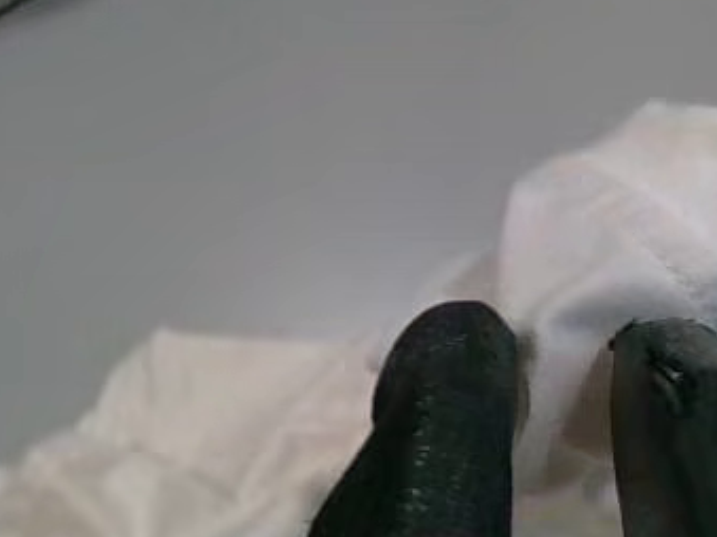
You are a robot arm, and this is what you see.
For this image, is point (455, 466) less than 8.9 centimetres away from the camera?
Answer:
yes
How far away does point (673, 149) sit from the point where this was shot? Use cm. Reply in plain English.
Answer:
Close to 12.1 centimetres.
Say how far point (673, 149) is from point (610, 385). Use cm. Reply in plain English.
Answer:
About 4.2 centimetres apart.
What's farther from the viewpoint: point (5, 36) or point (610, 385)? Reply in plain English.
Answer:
point (5, 36)
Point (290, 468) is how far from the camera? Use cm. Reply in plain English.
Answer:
28.4 centimetres or so.
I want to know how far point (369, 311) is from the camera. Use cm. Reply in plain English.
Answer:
35.5 centimetres, roughly.
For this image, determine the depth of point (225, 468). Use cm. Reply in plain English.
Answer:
The depth is 29.0 centimetres.
